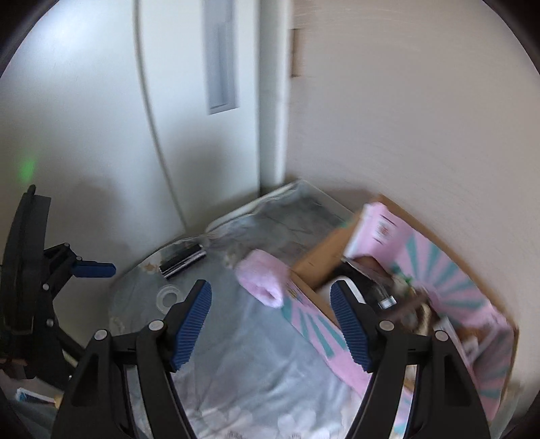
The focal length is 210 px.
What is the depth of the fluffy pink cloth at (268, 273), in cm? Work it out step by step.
Physical size ≈ 5.3 cm
Edges: (252, 294), (279, 260)
Apparent size = √((279 − 252)² + (294 − 260)²) = 43 px
Distance from the camera = focal length × physical size ÷ apparent size = 210 × 5.3 ÷ 43 = 25.9 cm
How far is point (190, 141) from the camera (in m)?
0.25
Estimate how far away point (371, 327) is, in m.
0.07
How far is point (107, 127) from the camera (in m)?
0.16
